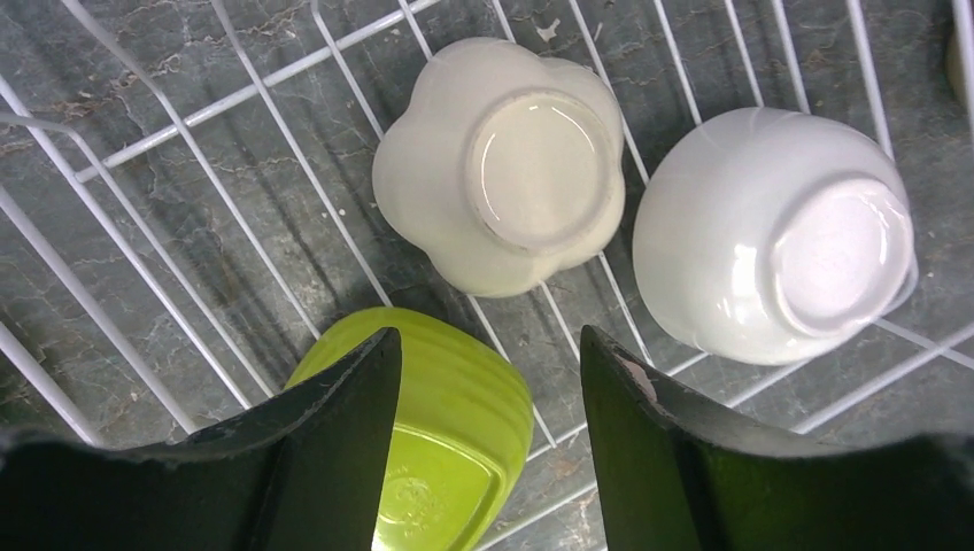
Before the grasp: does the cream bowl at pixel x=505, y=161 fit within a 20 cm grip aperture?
Yes.

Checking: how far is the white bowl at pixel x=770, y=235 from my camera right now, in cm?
~17.0 cm.

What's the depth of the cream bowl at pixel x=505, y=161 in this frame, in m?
~0.157 m.

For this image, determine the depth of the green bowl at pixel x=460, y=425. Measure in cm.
~16.9 cm.

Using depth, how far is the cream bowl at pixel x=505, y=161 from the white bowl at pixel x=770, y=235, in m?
~0.095 m.

